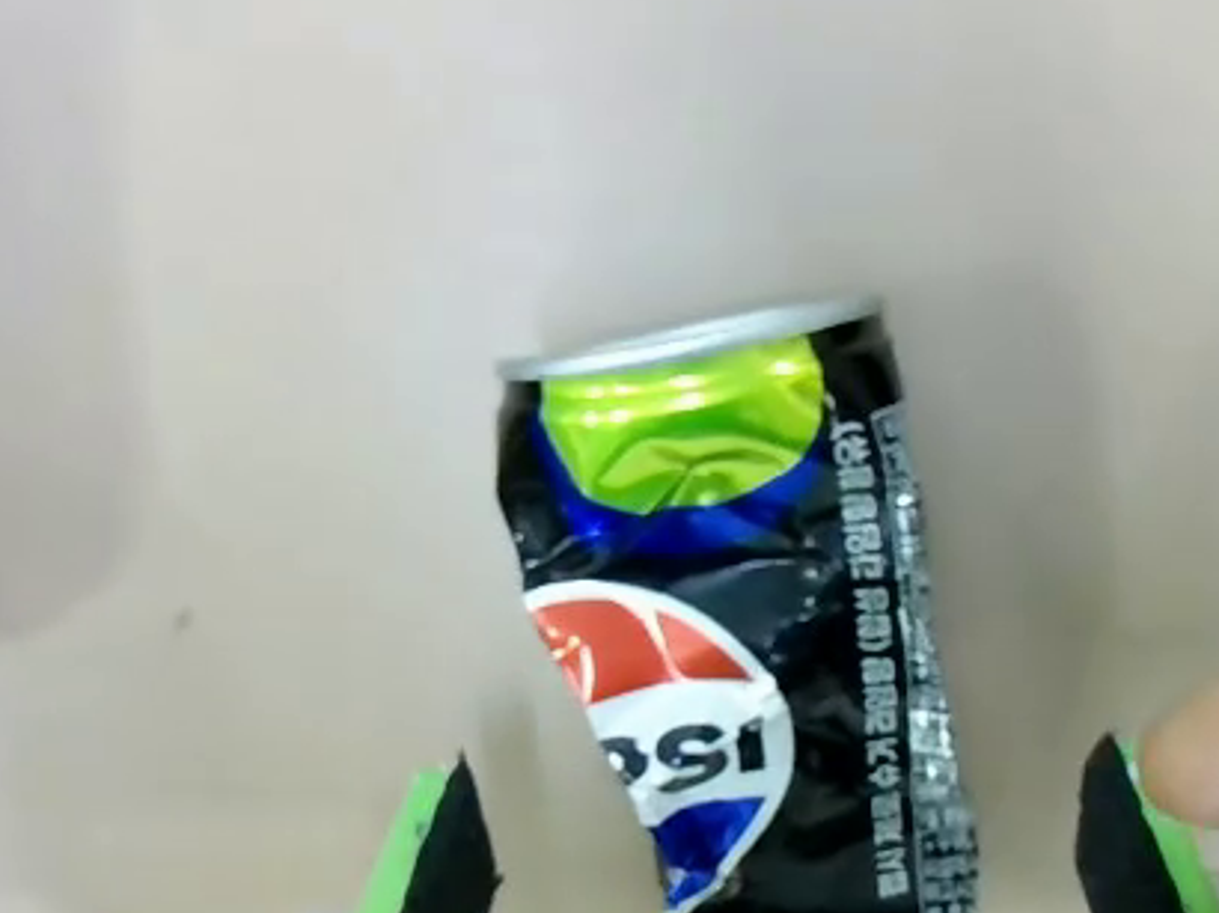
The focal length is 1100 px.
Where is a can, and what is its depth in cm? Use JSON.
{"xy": [706, 477], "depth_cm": 11.9}
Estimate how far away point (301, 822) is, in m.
0.176
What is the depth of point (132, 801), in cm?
17.4
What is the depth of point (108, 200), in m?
0.155
